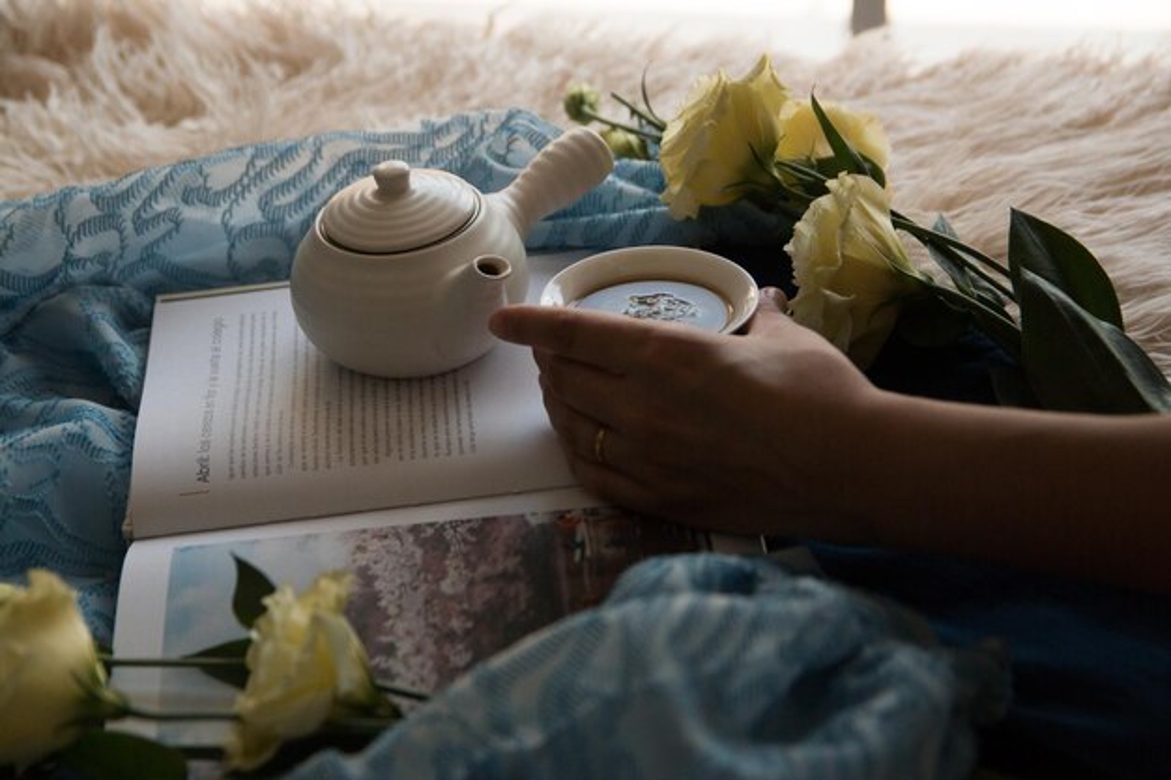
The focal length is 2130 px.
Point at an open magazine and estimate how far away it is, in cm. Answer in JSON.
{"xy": [356, 496], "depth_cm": 89.9}
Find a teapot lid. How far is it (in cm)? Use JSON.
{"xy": [399, 210], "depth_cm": 93.8}
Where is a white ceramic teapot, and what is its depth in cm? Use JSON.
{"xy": [429, 259], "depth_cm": 93.0}
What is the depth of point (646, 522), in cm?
87.1
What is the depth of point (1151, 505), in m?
0.769
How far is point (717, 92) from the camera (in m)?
0.961
